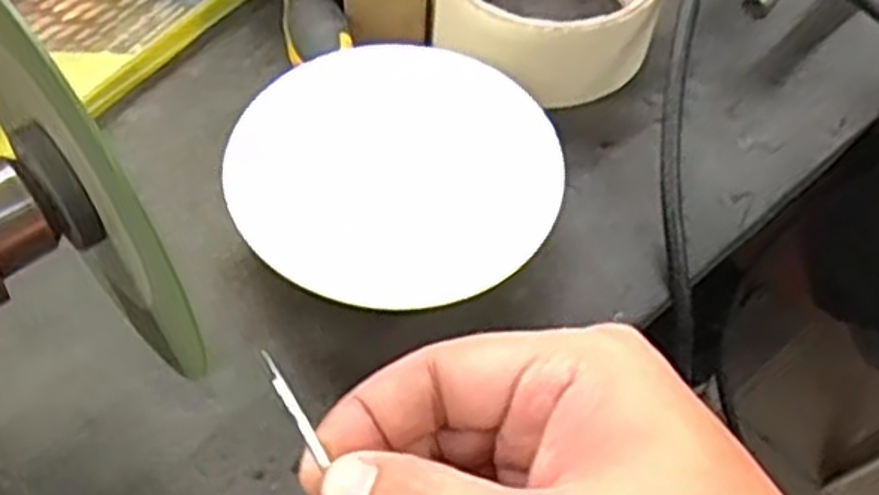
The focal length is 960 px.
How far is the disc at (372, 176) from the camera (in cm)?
30.3
